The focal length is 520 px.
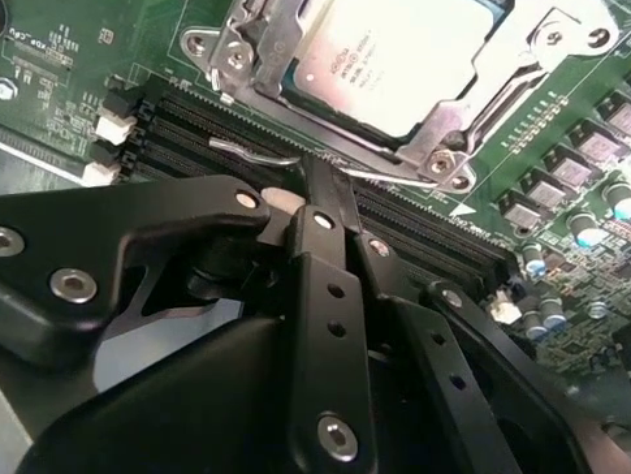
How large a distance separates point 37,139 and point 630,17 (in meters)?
0.189

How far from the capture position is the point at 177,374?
0.070m

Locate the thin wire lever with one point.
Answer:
(243, 150)

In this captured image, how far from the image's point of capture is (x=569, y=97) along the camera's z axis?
0.498ft

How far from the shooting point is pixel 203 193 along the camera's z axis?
0.105 m

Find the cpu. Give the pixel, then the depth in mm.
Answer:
(402, 31), 134 mm

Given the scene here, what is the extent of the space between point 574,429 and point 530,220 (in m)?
0.094

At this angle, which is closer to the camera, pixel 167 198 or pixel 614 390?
pixel 167 198

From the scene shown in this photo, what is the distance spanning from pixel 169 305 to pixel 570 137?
128 mm

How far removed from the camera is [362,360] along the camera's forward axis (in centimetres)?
8.0

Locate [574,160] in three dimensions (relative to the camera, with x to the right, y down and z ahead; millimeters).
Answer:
(78, -23, 159)

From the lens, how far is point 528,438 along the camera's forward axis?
3.90 inches

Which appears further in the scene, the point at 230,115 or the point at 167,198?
the point at 230,115

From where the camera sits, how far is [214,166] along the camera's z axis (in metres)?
0.176

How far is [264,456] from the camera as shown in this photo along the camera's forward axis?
0.216 ft

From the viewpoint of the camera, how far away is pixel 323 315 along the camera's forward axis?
0.278ft

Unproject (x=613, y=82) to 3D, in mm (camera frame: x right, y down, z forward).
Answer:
(84, -44, 148)

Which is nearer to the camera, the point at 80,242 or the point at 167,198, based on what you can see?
the point at 80,242

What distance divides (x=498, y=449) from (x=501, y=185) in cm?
11.5
